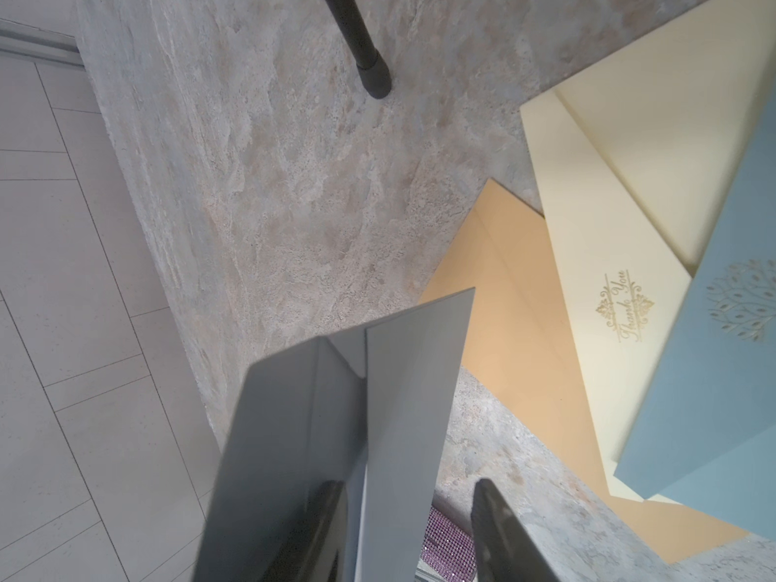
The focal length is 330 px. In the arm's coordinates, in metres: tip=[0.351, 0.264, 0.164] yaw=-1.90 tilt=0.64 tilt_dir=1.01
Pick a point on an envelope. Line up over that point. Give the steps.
Envelope: pixel (521, 357)
Going straight down, the gripper lands at: (544, 327)
Error right in the picture ≈ -0.012 m
Error up in the picture ≈ -0.023 m
Picture right, in the arm's axes = (cos(yaw), sin(yaw)) = (cos(-1.90), sin(-1.90)) = (-0.323, -0.946)
Picture up, in the arm's axes = (-sin(yaw), cos(yaw)) = (0.946, -0.323)
Move = error right · picture right + error up · picture up = -0.012 · (-0.323, -0.946) + (-0.023) · (0.946, -0.323) = (-0.018, 0.019) m
Target = tip + move = (0.351, 0.264) + (-0.018, 0.019) = (0.333, 0.283) m
Distance to move = √((-0.018)² + 0.019²) = 0.026 m
Lined up before moving (within 0.02 m)? 0.026 ≥ 0.02, so no
